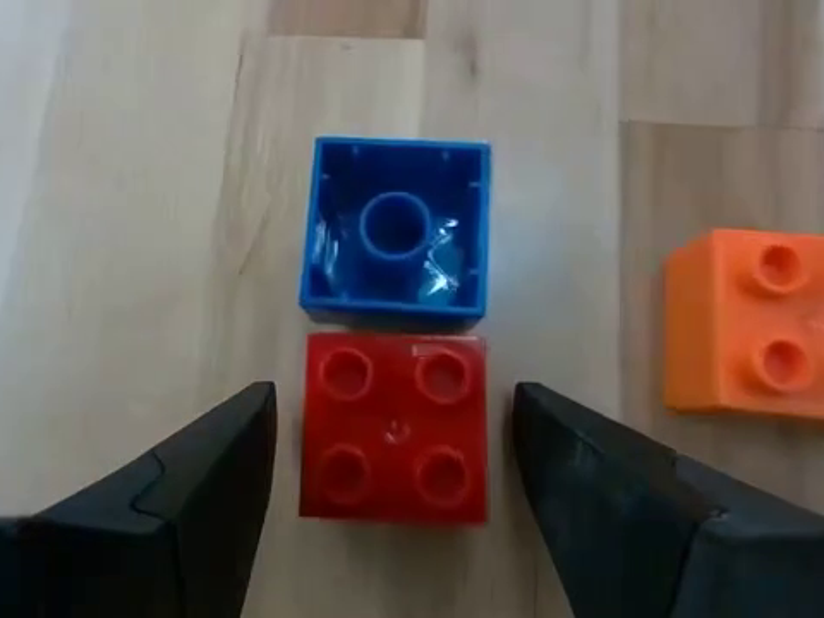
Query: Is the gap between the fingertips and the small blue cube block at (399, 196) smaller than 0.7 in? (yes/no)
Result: no
